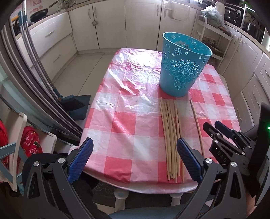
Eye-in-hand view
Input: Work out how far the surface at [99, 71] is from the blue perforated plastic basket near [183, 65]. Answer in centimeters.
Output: Roughly 99 centimeters in a straight line.
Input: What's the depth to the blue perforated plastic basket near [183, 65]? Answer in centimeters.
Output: Roughly 19 centimeters.
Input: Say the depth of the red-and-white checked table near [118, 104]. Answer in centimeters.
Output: Approximately 27 centimeters.
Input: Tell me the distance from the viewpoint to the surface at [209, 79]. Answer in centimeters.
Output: Somewhere near 35 centimeters.
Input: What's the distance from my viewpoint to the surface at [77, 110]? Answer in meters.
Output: I'd say 0.71 meters.
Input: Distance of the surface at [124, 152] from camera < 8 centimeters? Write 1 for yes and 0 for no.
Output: 0
